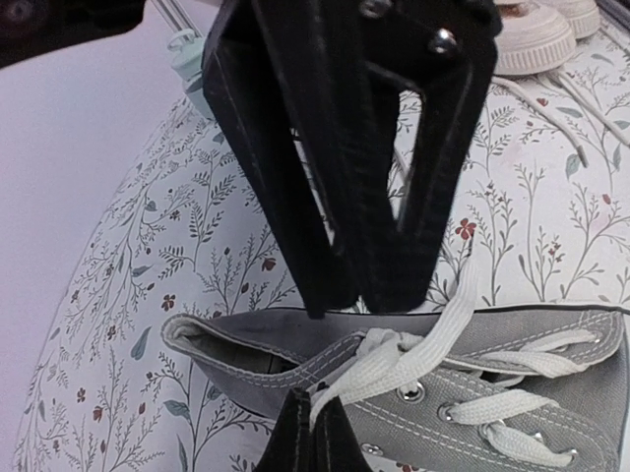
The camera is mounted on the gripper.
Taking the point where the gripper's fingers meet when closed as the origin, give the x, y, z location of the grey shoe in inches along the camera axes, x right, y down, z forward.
(-1.0, 0.2, 2.2)

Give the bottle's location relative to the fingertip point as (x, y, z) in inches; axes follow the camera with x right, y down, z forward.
(-6.3, -11.3, 10.2)

